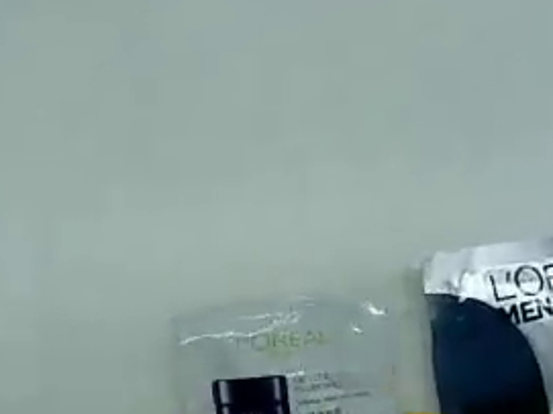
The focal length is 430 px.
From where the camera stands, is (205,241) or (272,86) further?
(272,86)

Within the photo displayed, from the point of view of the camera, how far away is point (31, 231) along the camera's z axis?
0.137 meters

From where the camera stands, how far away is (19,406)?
0.373 feet

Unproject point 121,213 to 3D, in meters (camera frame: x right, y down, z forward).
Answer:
(-0.052, 0.002, 0.139)

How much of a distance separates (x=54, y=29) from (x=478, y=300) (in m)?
0.211

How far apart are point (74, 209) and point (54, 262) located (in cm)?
2.0

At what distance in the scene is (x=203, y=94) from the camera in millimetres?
157

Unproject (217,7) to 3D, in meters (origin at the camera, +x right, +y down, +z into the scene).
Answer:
(-0.026, -0.088, 0.175)

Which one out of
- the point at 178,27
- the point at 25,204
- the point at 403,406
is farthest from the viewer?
the point at 178,27

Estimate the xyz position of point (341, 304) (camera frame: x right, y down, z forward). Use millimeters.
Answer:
(20, 30, 129)

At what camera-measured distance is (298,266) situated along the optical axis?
133 mm

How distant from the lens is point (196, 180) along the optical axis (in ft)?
0.472

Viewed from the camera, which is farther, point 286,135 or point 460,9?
point 460,9

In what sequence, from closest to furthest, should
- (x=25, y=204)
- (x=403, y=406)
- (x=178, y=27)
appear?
(x=403, y=406)
(x=25, y=204)
(x=178, y=27)

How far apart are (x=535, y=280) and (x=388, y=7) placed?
132 millimetres

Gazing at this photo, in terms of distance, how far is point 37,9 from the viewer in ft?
0.589

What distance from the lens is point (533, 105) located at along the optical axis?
159mm

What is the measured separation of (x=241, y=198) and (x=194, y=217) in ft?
0.054

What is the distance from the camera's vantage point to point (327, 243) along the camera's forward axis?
0.136 m

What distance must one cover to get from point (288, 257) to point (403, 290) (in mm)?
38

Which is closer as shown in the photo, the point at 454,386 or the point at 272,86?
the point at 454,386

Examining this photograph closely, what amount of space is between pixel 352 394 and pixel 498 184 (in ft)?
0.301

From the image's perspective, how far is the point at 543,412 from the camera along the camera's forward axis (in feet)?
0.363
